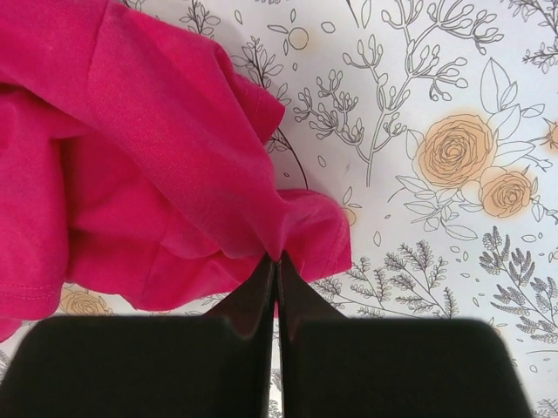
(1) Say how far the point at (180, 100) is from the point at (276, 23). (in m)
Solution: 0.061 metres.
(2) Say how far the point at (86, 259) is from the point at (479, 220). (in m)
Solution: 0.214 metres.
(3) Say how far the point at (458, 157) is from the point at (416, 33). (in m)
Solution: 0.065 metres.
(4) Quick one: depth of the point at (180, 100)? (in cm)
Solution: 12.5 centimetres.
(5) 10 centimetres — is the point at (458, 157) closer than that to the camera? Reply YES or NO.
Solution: NO.
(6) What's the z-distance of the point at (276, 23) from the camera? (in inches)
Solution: 5.9 inches.
